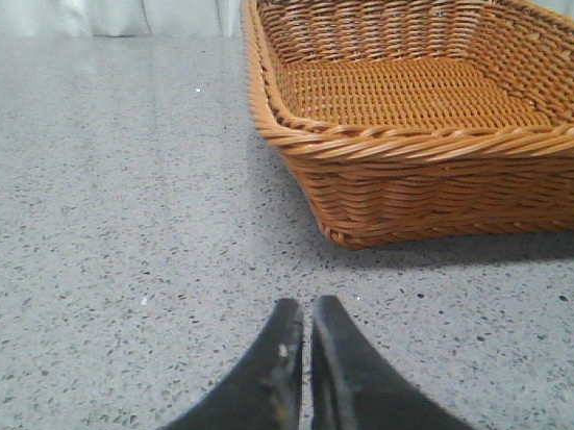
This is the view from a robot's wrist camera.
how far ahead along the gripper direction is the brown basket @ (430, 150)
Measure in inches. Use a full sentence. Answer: Measured along the approach axis, the fingertips are short of the brown basket @ (430, 150) by 3.3in.
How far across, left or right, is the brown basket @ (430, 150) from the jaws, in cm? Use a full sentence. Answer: The lateral move that lines the hand up with the brown basket @ (430, 150) is 4.6cm to the right.
